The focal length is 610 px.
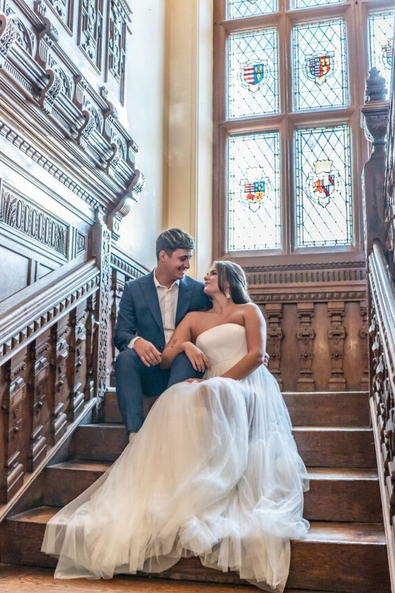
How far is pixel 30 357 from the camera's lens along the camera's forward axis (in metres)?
2.80

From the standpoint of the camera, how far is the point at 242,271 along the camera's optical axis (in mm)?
3329

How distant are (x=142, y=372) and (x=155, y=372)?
7cm

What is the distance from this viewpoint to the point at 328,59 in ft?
17.8

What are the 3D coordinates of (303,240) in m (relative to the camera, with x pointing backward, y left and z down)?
(-5.13, -0.89, -0.47)

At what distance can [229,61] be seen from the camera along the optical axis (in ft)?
18.7

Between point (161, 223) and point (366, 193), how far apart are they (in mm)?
2355

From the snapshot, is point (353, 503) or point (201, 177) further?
point (201, 177)

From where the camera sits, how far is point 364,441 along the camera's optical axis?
283 centimetres

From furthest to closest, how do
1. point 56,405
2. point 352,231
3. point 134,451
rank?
point 352,231 > point 56,405 > point 134,451

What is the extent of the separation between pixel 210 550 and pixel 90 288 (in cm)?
177

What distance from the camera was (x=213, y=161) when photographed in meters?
5.52

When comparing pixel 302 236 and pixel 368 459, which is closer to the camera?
pixel 368 459

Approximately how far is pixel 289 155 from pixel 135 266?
1.86m

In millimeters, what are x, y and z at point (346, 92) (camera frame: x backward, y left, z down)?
(-5305, -1282, -1754)

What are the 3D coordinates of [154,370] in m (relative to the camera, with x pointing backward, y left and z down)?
(-3.11, 0.22, 0.38)

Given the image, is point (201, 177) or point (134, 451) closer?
point (134, 451)

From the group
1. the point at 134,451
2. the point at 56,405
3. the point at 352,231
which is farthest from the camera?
the point at 352,231

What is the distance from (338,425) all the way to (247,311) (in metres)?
0.77

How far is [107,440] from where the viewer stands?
314cm

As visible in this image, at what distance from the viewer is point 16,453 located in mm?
2627

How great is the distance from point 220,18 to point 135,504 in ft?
16.0

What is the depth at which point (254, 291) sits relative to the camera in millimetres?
4916
